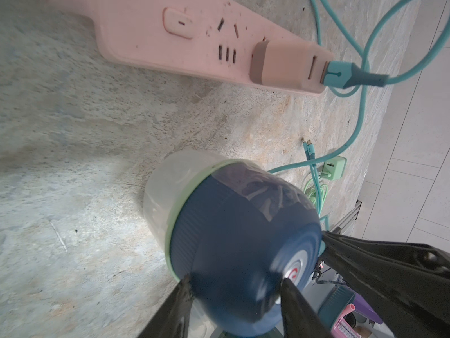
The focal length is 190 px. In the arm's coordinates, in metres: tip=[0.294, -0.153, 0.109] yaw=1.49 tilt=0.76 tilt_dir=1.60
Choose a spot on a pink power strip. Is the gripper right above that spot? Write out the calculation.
Pink power strip: pixel (161, 35)
Where the gripper would land: (235, 284)
Gap right in the image ≈ 0.006 m (measured in the arm's xy plane; from this camera angle, the point appears left of the landing spot)
Gap up in the image ≈ 0.110 m
Image right, in the arm's axes = (cos(yaw), sin(yaw)) = (cos(1.49), sin(1.49)) = (0.081, 0.997)
Image up, in the arm's axes = (-sin(yaw), cos(yaw)) = (-0.997, 0.081)
Move = gap right · image right + gap up · image up = 0.006 · (0.081, 0.997) + 0.110 · (-0.997, 0.081) = (-0.109, 0.015) m
Target = tip + move = (0.294, -0.153) + (-0.109, 0.015) = (0.185, -0.138) m
Length of the move = √((-0.109)² + 0.015²) = 0.110 m
Lined up (within 0.02 m)? 0.110 ≥ 0.02, so no
